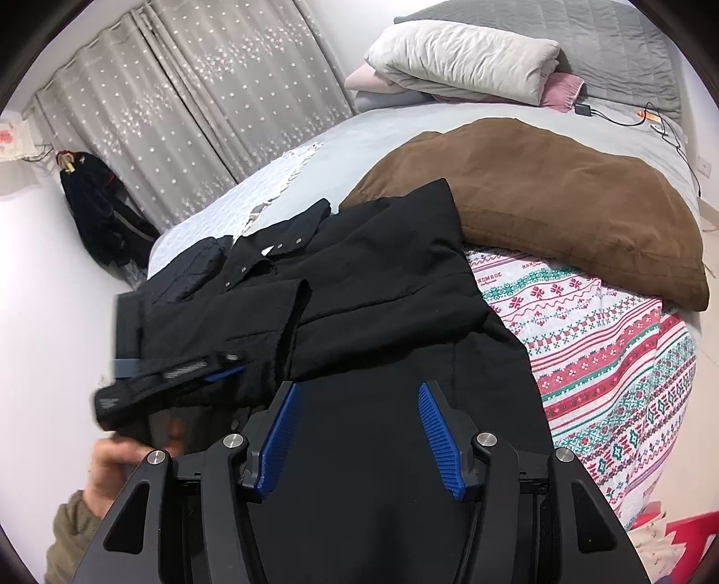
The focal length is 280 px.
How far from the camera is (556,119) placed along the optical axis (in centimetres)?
53.3

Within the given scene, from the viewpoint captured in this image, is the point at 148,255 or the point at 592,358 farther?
the point at 148,255

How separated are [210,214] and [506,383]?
1.120 metres

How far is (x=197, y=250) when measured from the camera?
0.538 meters

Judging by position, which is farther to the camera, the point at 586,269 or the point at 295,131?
the point at 295,131

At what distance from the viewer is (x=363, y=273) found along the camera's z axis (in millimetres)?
319

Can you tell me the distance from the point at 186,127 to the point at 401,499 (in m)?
2.295

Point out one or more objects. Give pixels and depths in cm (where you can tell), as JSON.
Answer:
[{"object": "charger", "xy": [584, 109]}, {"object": "large black jacket", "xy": [369, 279], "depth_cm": 30.9}, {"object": "brown garment", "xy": [562, 198], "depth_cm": 25.4}]

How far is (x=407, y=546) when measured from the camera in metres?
0.140

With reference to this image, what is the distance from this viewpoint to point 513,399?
0.580 feet

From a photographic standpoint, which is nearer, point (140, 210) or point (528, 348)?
point (528, 348)

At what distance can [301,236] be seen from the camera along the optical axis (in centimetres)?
41.7

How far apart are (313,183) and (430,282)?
1.817 feet

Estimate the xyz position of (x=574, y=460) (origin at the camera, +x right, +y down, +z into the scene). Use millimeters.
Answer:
(67, 45, 57)

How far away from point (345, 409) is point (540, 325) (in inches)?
7.82

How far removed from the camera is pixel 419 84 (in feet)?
3.023

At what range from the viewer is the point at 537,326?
0.223m

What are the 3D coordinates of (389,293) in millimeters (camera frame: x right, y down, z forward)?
(30, -22, 282)
